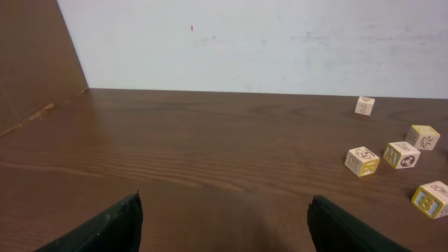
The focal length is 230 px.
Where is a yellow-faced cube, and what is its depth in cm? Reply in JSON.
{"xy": [430, 199], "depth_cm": 26.6}
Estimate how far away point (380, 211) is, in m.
0.280
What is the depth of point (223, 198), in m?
0.309
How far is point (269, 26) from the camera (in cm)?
51.8
